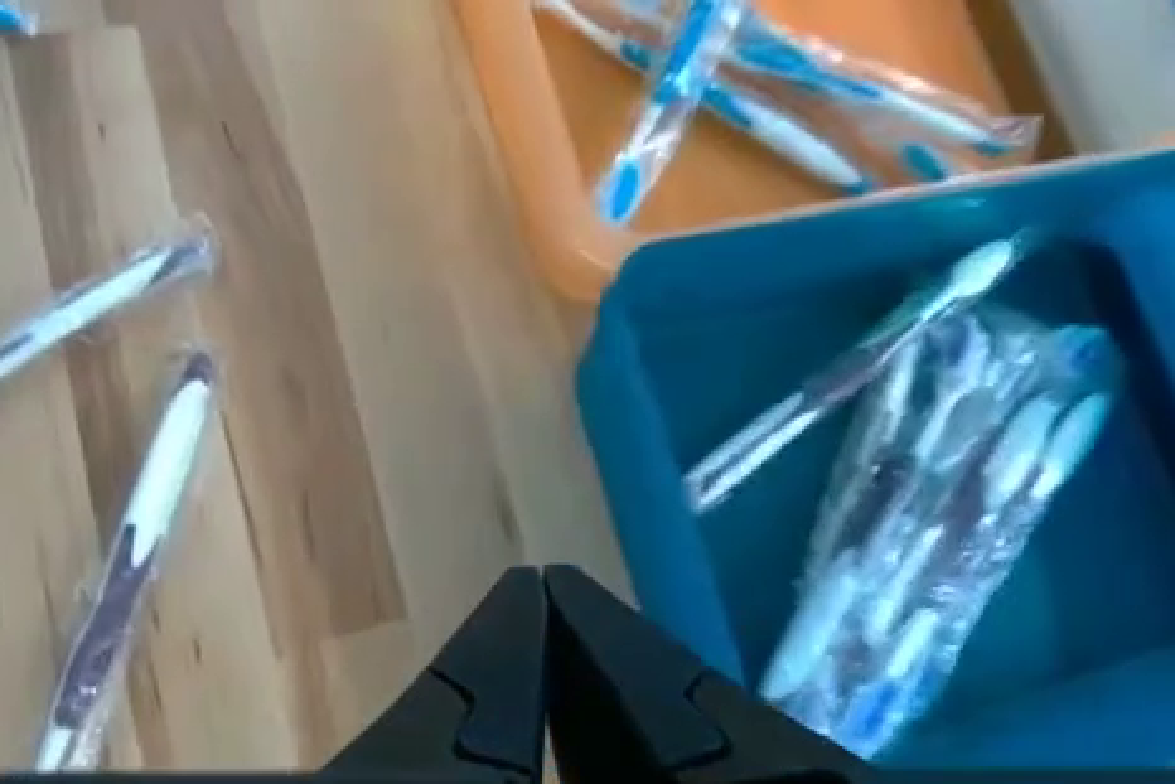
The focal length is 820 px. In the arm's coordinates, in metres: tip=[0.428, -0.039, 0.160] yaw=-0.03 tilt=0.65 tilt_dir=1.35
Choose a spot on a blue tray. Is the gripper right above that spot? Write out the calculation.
Blue tray: pixel (1110, 669)
Spot straight below the gripper: (437, 647)
Offset right in the picture ≈ 0.253 m
Offset up in the picture ≈ -0.007 m
Picture right, in the arm's axes = (cos(yaw), sin(yaw)) = (cos(-0.03), sin(-0.03)) = (1.000, -0.030)
Picture up, in the arm's axes = (-sin(yaw), cos(yaw)) = (0.030, 1.000)
Move = offset right * picture right + offset up * picture up = 0.253 * (1.000, -0.030) + (-0.007) * (0.030, 1.000) = (0.253, -0.015) m
Target = tip + move = (0.428, -0.039) + (0.253, -0.015) = (0.681, -0.054) m
Length of the move = sqrt(0.253^2 + (-0.015)^2) = 0.253 m
Lined up (within 0.02 m)? 0.253 >= 0.02, so no
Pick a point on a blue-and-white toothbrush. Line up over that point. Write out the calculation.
Blue-and-white toothbrush: pixel (729, 102)
Spot straight below the gripper: (437, 647)
Offset right in the picture ≈ 0.113 m
Offset up in the picture ≈ 0.208 m
Picture right, in the arm's axes = (cos(yaw), sin(yaw)) = (cos(-0.03), sin(-0.03)) = (1.000, -0.030)
Picture up, in the arm's axes = (-sin(yaw), cos(yaw)) = (0.030, 1.000)
Move = offset right * picture right + offset up * picture up = 0.113 * (1.000, -0.030) + 0.208 * (0.030, 1.000) = (0.119, 0.205) m
Target = tip + move = (0.428, -0.039) + (0.119, 0.205) = (0.547, 0.166) m
Length of the move = sqrt(0.119^2 + 0.205^2) = 0.237 m
Lined up before moving (within 0.02 m)? 0.237 >= 0.02, so no
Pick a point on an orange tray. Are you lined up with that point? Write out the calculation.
Orange tray: pixel (528, 74)
Spot straight below the gripper: (437, 647)
Offset right in the picture ≈ 0.021 m
Offset up in the picture ≈ 0.170 m
Picture right, in the arm's axes = (cos(yaw), sin(yaw)) = (cos(-0.03), sin(-0.03)) = (1.000, -0.030)
Picture up, in the arm's axes = (-sin(yaw), cos(yaw)) = (0.030, 1.000)
Move = offset right * picture right + offset up * picture up = 0.021 * (1.000, -0.030) + 0.170 * (0.030, 1.000) = (0.026, 0.169) m
Target = tip + move = (0.428, -0.039) + (0.026, 0.169) = (0.454, 0.130) m
Length of the move = sqrt(0.026^2 + 0.169^2) = 0.171 m
Lined up (within 0.02 m)? 0.171 >= 0.02, so no
